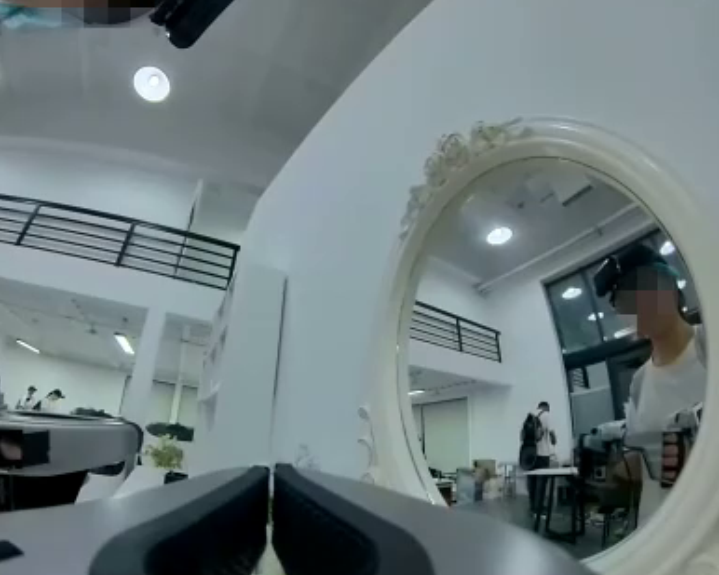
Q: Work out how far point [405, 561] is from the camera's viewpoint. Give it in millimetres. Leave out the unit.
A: 46
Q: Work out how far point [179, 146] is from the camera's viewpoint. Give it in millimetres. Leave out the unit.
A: 3458
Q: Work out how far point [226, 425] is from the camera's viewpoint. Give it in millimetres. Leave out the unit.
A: 923
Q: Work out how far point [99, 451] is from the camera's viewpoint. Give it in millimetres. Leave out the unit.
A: 102
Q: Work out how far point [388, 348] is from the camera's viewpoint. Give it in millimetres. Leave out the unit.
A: 567
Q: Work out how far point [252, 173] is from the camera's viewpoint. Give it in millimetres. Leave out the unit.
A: 4141
